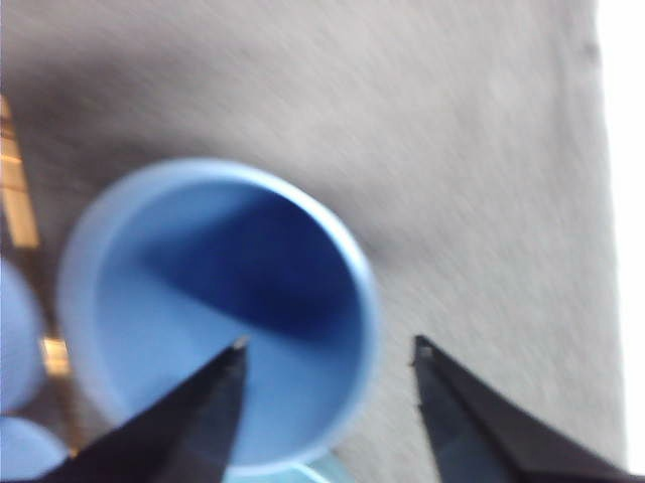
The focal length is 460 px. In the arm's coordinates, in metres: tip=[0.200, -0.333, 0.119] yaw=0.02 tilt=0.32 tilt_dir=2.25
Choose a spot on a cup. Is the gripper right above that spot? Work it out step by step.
Cup: at (245, 251)
Going straight down, the gripper lands at: (375, 280)
Error right in the image ~ -0.064 m
Error up in the image ~ 0.015 m
Image right, in the arm's axes = (cos(yaw), sin(yaw)) = (cos(0.02), sin(0.02)) = (1.000, 0.020)
Image up, in the arm's axes = (-sin(yaw), cos(yaw)) = (-0.020, 1.000)
Move = error right * image right + error up * image up = -0.064 * (1.000, 0.020) + 0.015 * (-0.020, 1.000) = (-0.064, 0.014) m
New position = tip + move = (0.200, -0.333) + (-0.064, 0.014) = (0.136, -0.319) m
Distance to move = sqrt((-0.064)**2 + 0.014**2) = 0.066 m
Lined up (within 0.02 m)? 0.066 >= 0.02, so no
